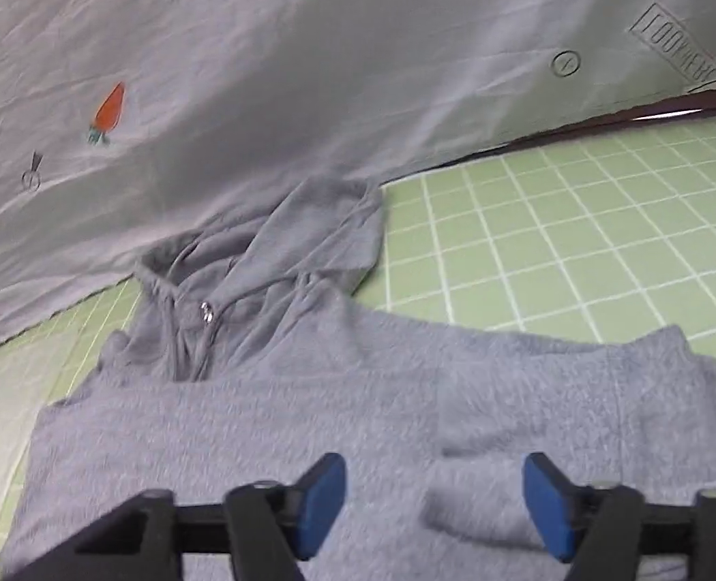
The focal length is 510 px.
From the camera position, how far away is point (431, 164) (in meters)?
0.482

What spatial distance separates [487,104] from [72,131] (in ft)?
1.425

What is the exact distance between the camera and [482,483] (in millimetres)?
180

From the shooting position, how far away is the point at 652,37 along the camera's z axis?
361 mm

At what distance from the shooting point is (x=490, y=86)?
0.426m

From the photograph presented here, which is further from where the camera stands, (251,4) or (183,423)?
(251,4)

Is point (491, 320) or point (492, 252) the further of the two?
point (492, 252)

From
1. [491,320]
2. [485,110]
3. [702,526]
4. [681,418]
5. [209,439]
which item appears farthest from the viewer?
[485,110]

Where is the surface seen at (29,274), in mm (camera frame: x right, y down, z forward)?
(-446, -31, 580)

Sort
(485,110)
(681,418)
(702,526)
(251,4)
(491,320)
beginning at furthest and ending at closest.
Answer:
(485,110) > (251,4) > (491,320) > (681,418) > (702,526)

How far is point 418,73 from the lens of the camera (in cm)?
43.8

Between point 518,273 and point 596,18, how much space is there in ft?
0.836

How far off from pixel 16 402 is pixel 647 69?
0.704m

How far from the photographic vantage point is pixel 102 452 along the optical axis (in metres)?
0.273

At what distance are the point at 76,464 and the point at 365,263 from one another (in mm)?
246

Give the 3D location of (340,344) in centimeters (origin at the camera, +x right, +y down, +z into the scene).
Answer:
(-1.0, 3.1, 28.6)

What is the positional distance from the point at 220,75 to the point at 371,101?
146 mm

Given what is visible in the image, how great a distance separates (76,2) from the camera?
1.282ft

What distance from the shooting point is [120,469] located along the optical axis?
0.863 ft

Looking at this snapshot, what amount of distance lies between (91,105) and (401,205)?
1.145ft

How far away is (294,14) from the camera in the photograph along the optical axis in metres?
0.399

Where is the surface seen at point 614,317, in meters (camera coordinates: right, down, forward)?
(0.143, 0.013, 0.259)

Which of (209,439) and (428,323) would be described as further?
(428,323)
